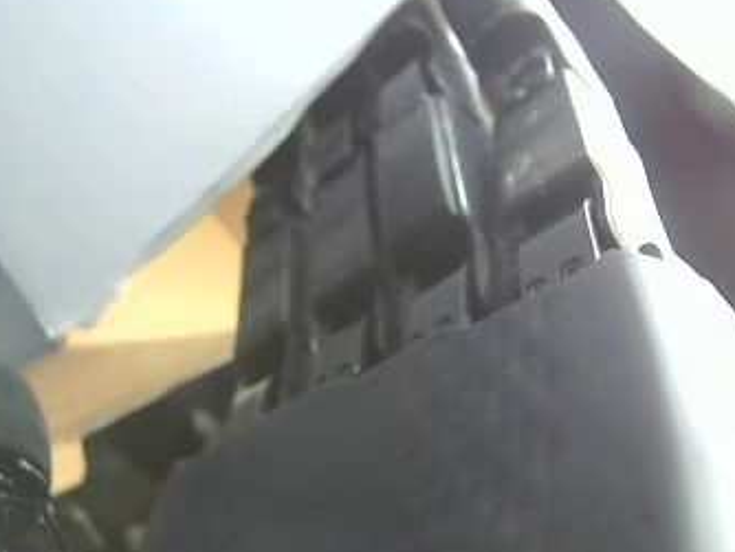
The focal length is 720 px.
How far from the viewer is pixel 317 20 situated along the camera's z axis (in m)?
0.150

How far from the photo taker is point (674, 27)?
44.5cm

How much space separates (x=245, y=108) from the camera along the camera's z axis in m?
0.153

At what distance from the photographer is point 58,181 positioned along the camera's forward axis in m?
0.165

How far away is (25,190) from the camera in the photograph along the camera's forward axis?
16.7 cm

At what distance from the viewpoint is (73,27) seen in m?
0.165

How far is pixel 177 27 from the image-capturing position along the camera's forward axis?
15.8 cm

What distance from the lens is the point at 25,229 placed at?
16.7cm
